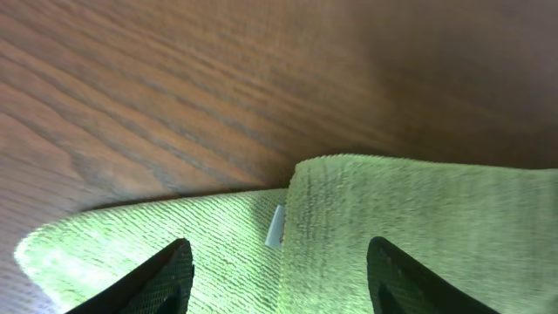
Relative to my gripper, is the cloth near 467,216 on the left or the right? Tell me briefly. The cloth near 467,216 lies to the gripper's right.
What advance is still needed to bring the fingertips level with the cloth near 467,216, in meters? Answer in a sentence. Projected onto the approach axis, the distance from the fingertips to the cloth near 467,216 comes to 0.064 meters.
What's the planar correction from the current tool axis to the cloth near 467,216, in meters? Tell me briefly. It's 0.112 meters right and 0.030 meters down.
